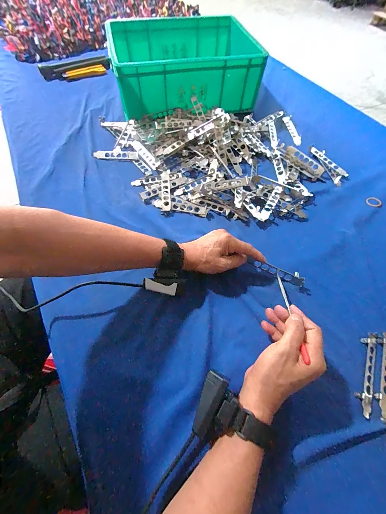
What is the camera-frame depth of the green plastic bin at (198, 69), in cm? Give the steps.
Edges: (110, 64), (268, 56)
Physical size across the view ≈ 48.1 cm
Size in pixels = √((268 − 110)² + (64 − 56)²) = 158 px
Focal length ≈ 230 px
Depth = focal length × physical size / size in pixels = 230 × 48.1 / 158 = 70.0 cm
